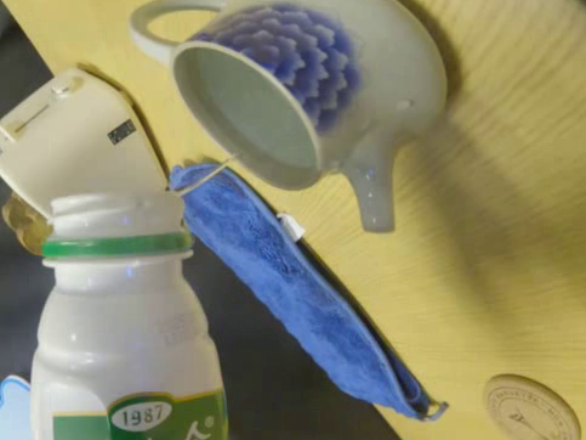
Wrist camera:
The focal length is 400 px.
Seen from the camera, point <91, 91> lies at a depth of 13.6 in.
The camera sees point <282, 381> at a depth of 19.1 in.
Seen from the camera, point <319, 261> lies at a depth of 14.2 in.
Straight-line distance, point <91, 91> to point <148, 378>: 14.8 in.
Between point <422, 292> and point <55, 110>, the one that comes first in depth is point <422, 292>.
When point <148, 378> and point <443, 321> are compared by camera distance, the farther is point <443, 321>.
